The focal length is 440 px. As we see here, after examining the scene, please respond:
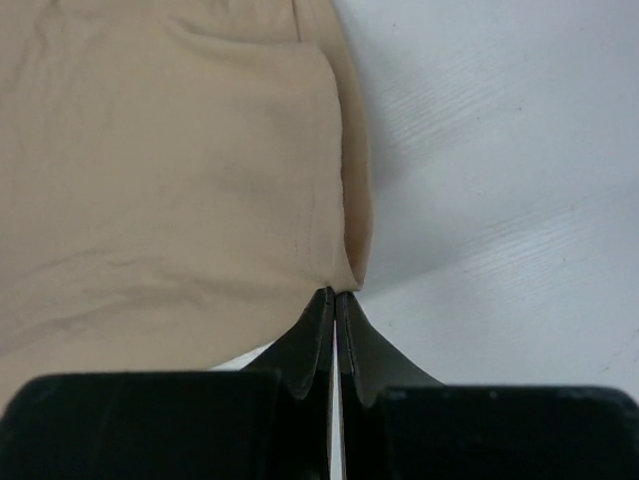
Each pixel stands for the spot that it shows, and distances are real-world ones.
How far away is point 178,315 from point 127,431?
273mm

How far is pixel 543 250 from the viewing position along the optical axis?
0.277 meters

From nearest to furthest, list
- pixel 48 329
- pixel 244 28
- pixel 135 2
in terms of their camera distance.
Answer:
pixel 244 28, pixel 135 2, pixel 48 329

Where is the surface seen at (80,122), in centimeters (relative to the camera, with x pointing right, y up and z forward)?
(-15.6, 7.6, 29.1)

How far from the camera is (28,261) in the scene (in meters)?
0.311

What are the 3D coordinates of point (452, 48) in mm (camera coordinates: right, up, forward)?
(84, 122, 274)

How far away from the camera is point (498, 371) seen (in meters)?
0.296

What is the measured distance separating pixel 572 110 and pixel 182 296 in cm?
27.3

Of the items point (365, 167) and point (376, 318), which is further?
point (376, 318)

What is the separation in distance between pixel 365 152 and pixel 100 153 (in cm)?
17.3

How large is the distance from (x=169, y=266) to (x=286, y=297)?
0.080 m

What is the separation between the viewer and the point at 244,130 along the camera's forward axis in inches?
10.37

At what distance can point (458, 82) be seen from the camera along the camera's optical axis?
0.905ft

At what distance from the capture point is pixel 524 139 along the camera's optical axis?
0.887 ft

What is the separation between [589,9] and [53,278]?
0.385 meters

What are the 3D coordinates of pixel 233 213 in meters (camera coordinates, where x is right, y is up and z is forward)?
(-0.053, 0.016, 0.272)

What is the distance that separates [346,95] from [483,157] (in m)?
0.096

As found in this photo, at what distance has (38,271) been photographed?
31.0 centimetres

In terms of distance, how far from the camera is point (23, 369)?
325 millimetres

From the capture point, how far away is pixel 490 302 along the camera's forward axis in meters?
0.291

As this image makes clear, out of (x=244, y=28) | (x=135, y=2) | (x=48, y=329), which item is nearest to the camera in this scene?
(x=244, y=28)

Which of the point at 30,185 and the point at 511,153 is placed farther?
the point at 30,185
